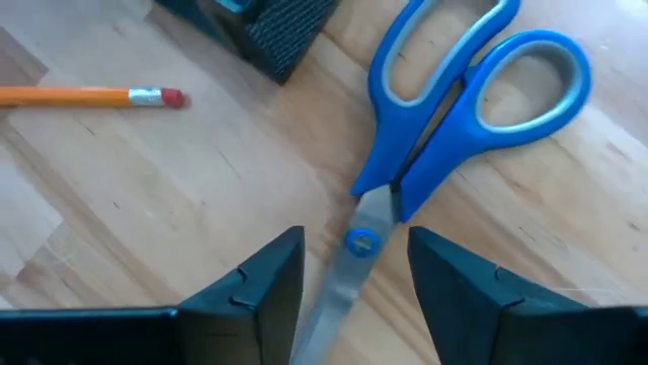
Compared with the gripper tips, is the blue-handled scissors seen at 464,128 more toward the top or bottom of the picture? top
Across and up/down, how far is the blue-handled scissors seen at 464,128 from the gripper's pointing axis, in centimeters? right 3.9, up 3.2
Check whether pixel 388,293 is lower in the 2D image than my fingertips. yes
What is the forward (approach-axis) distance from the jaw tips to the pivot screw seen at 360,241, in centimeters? 1.4
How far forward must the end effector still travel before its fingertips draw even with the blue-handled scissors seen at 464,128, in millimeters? 26
